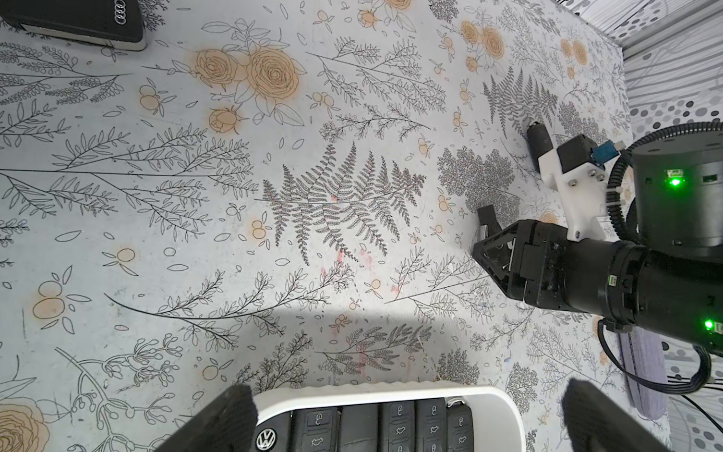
**Question:** Tell me if the point at 178,73 is nearer to the camera than 50 centimetres.
**Answer:** Yes.

**Question:** I'm wondering how far the storage box at 386,394 is from the point at 607,384. Answer in centimetres.
**Answer:** 40.1

**Question:** distance from the point at 74,126 to the point at 190,225? Answer in centimetres.
**Answer:** 8.5

**Question:** Tell me how far it is between the point at 279,196 and the point at 669,361. Answer in centimetres.
**Answer:** 73.5

**Question:** how far away is the point at 607,384 from the camera in this shot
Answer in centimetres.
**Answer:** 42.2

**Question:** Checking: how far is the point at 613,380 from the point at 178,73? Answer in centimetres.
**Answer:** 60.9

**Question:** Does the point at 279,196 appear deeper in the image than the storage box at 386,394?
**Answer:** Yes.

